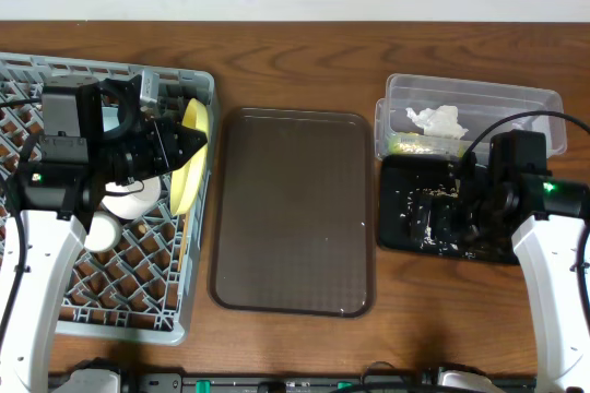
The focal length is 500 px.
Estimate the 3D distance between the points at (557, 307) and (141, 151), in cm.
45.9
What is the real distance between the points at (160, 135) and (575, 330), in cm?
45.8
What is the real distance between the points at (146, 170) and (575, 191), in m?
0.473
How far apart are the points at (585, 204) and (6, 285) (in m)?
0.563
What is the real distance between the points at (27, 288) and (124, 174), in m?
0.197
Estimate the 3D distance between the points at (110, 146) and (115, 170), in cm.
2.8
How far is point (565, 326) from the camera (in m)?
0.434
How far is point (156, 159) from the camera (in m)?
0.608
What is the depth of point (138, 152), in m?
0.599
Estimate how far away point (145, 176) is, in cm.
64.2
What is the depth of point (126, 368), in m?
0.720
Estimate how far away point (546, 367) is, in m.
0.439
